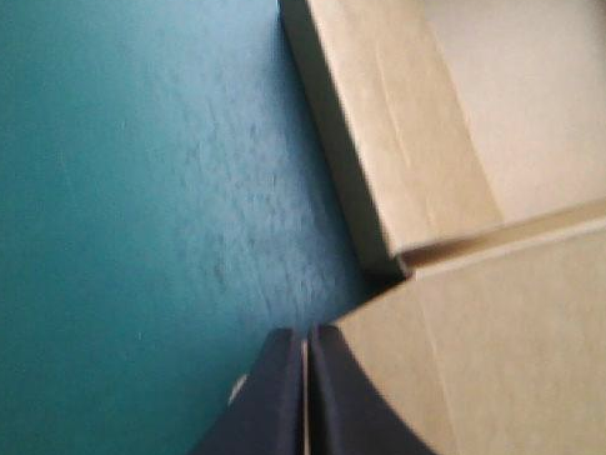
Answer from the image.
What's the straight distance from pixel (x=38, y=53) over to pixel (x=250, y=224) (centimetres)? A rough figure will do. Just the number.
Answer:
16
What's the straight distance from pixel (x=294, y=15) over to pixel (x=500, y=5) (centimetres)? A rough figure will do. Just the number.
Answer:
15
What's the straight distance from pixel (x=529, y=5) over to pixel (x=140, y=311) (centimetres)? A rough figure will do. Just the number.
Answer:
30
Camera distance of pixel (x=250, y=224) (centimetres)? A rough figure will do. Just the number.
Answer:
36
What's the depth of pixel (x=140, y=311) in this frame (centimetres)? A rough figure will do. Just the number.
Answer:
35
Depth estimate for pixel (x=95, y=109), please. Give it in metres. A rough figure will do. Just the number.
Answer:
0.36
